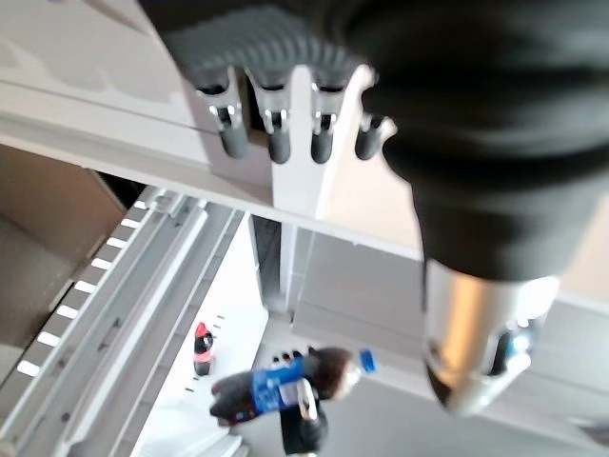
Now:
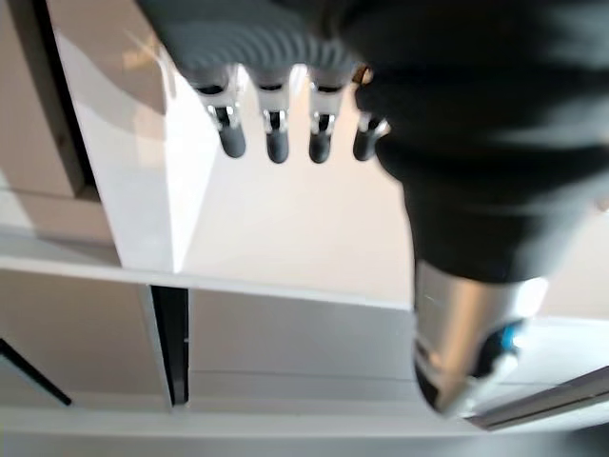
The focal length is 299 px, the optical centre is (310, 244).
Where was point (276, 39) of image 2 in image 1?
on the gripper
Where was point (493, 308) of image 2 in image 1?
on the gripper
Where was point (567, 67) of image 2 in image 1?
on the gripper
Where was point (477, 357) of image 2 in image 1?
on the gripper
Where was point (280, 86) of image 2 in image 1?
on the gripper
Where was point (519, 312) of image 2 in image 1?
on the gripper
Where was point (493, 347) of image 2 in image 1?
on the gripper
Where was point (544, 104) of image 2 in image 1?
on the gripper
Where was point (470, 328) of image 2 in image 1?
on the gripper
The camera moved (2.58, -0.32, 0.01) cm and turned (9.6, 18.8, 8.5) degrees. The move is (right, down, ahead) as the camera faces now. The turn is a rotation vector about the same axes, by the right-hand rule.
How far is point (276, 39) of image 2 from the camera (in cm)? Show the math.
In image 1: it moves with the camera, so can't triangulate
Estimated depth ≈ 6.8 cm
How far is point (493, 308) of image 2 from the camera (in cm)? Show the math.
In image 1: it moves with the camera, so can't triangulate
Estimated depth ≈ 7.1 cm
